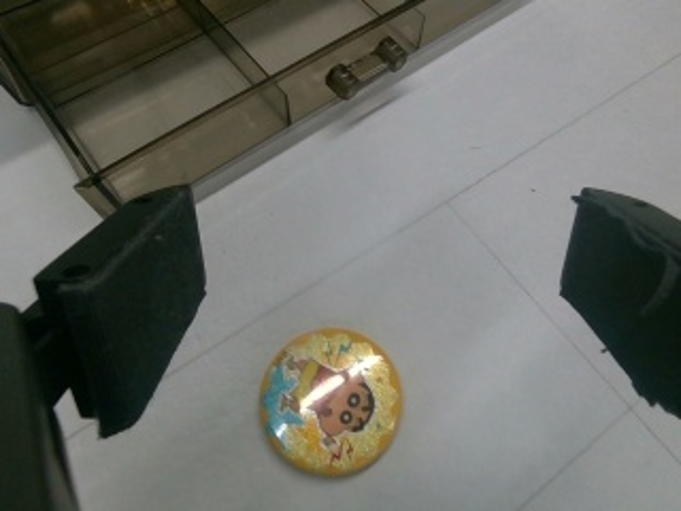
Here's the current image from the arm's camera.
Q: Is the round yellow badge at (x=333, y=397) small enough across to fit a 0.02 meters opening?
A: No
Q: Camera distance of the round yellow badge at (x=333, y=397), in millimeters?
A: 141
